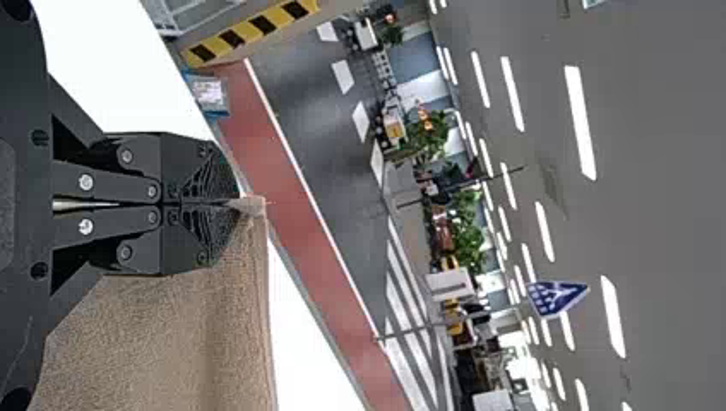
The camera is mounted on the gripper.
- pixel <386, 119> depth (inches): 346.8
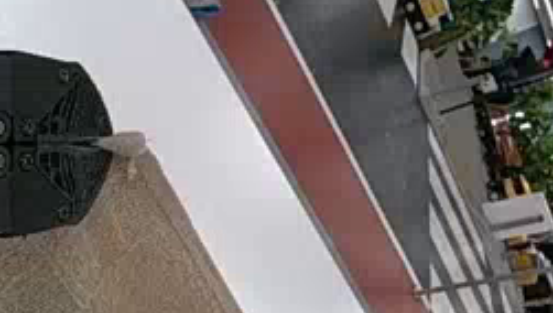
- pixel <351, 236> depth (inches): 113.1
